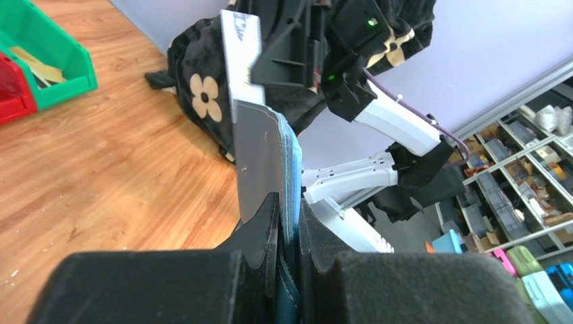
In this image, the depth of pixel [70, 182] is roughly 44.5 cm.
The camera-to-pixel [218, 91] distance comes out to 63.3 cm.
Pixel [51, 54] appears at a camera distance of 51.2 cm.
